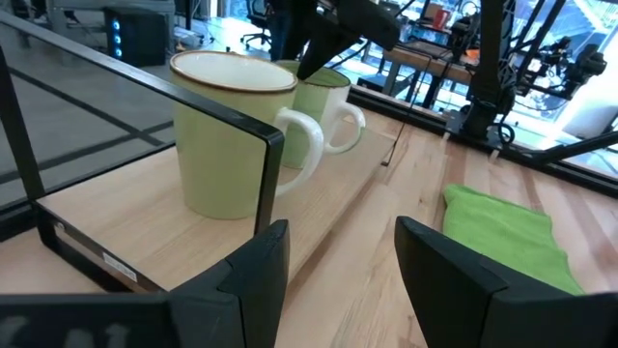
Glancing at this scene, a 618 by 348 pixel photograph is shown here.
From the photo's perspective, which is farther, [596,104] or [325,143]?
[596,104]

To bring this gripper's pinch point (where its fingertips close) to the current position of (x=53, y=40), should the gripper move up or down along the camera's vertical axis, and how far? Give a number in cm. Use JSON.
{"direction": "up", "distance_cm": 8.8}

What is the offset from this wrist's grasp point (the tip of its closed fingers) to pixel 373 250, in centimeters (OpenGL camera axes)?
(5.8, -6.3, -23.8)

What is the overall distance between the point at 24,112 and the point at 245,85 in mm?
2420

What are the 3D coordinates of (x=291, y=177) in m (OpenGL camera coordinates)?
(-0.023, 0.000, -0.345)

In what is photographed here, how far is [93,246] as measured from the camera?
0.23 metres

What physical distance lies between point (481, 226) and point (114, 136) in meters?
2.11

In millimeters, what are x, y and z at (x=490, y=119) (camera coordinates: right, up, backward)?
(387, 125, -676)

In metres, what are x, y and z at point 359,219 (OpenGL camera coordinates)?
(0.059, -0.053, -0.389)

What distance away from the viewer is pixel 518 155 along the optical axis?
26.90 inches

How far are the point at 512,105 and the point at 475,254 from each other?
0.69m

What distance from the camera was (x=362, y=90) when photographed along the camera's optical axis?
33.77 inches

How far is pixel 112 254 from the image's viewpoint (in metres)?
0.22

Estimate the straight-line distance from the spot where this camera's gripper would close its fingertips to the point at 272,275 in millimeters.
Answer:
37

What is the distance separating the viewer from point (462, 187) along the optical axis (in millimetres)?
483

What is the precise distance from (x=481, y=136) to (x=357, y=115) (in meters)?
0.50

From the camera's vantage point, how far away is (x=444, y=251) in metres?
0.08

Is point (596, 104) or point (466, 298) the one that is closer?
point (466, 298)

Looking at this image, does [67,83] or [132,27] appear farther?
[132,27]

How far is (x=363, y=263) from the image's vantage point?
12.91 inches

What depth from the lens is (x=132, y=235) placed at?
234 millimetres

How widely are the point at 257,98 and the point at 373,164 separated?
0.25 meters

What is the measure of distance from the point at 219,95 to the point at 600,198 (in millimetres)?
768

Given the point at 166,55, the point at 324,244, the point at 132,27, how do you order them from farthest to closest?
the point at 166,55 → the point at 132,27 → the point at 324,244

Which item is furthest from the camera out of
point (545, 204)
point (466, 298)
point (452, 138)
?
point (452, 138)

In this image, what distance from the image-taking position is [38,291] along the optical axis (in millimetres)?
230

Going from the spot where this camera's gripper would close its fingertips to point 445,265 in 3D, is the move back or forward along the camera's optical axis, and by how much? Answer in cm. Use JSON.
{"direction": "back", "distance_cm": 3.7}
